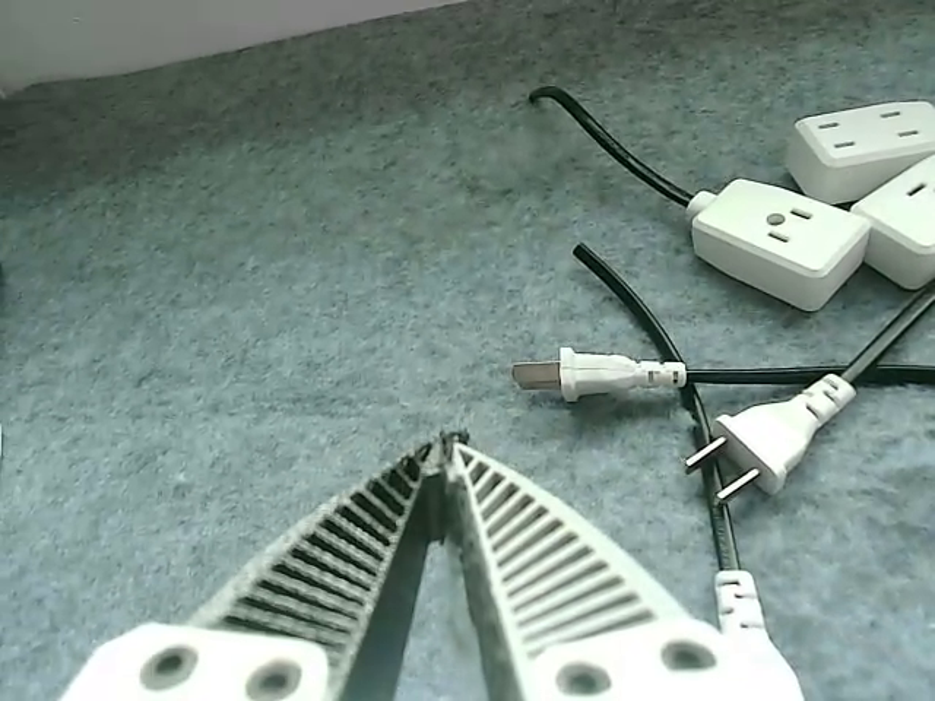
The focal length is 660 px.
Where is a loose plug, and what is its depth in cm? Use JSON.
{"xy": [601, 378], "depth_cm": 20.2}
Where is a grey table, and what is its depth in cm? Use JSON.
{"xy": [219, 291], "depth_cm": 30.2}
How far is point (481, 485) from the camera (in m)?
0.106
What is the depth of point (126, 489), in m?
0.246
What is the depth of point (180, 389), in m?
0.270
